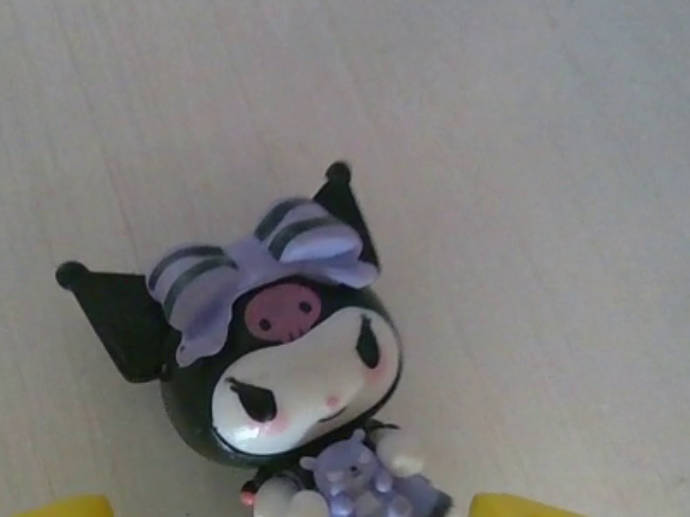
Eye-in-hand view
Need the closer of the point at (28, 448) and the point at (554, 326) to the camera. point at (28, 448)
Find the distance between the point at (0, 231) and the camera. In inches, please. 4.6
I need the actual distance from the point at (554, 326) to the point at (31, 137), not the on-screen one. In inches, please. 4.3
Less than 8.5 in between the lens and the point at (4, 171)? Return a boolean. true
Work out how far the point at (31, 137) is from the camera's viewpoint. In inches, please. 4.9
what is distance of the point at (268, 119) to the camera
In inches, please. 5.5
I'd like the distance from the camera to the point at (420, 426). In inches, please. 5.0
